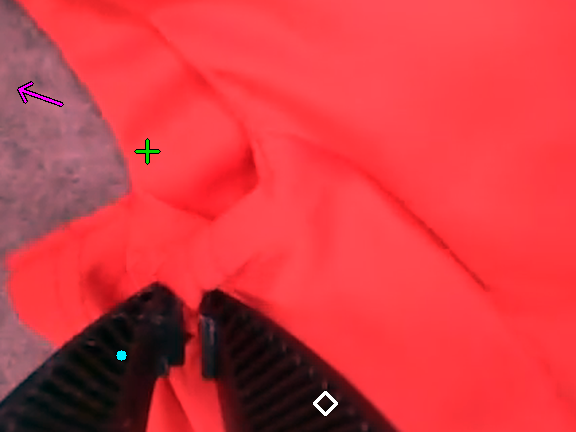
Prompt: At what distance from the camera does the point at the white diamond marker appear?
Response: From the viewpoint of this photo, the point at the white diamond marker is 97 millimeters away.

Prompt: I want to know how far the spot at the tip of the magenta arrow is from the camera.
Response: From the viewpoint of this photo, the spot at the tip of the magenta arrow is 113 millimeters away.

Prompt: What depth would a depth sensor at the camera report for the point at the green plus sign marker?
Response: The range from the camera to the point at the green plus sign marker is 118 millimeters.

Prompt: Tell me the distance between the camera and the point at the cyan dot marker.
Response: The distance from the camera to the point at the cyan dot marker is 105 millimeters.

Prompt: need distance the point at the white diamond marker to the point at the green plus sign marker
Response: The point at the green plus sign marker lies at a distance from the point at the white diamond marker of about 58 millimeters.

